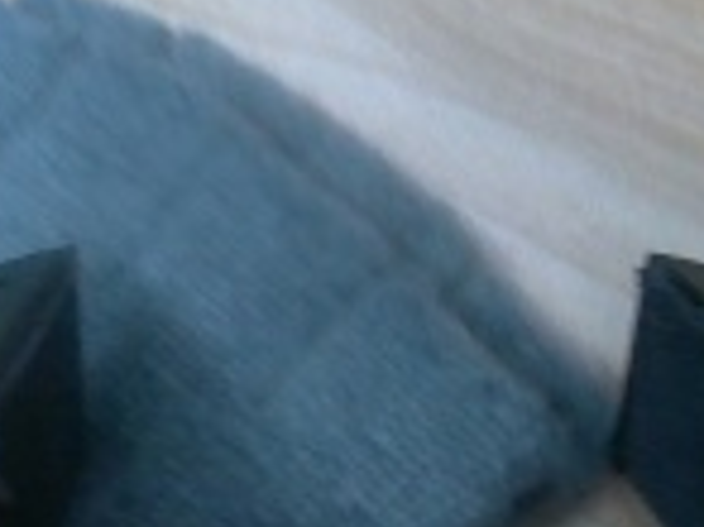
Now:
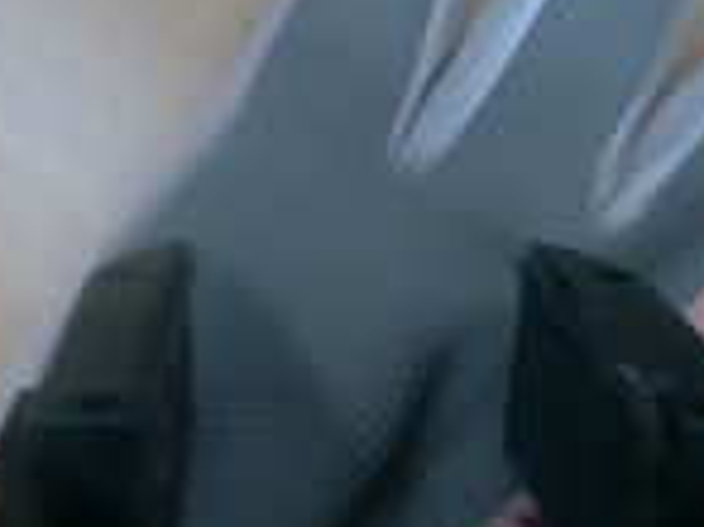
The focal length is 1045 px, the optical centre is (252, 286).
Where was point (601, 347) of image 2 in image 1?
on the gripper
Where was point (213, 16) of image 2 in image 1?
out of view
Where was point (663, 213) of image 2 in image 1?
out of view
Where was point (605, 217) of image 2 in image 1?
out of view
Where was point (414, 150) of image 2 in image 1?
out of view
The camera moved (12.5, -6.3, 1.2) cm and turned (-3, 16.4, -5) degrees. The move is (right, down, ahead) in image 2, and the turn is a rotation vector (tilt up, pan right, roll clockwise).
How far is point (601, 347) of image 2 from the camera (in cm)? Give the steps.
In image 1: it moves with the camera, so can't triangulate
Depth ≈ 8.2 cm
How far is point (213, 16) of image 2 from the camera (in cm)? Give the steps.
In image 1: out of view, so can't triangulate
Depth ≈ 16.2 cm
